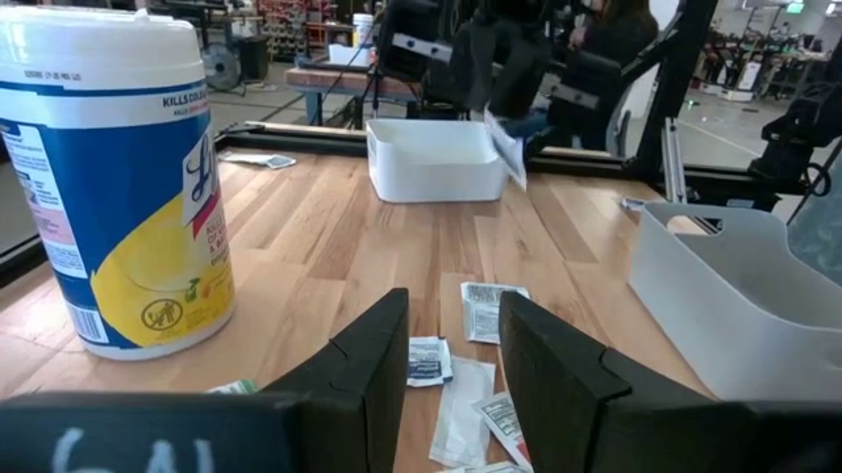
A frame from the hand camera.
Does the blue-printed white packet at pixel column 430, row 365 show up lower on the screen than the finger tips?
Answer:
Yes.
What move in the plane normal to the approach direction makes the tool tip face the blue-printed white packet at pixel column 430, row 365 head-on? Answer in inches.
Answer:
Left by 0 inches; down by 5 inches.
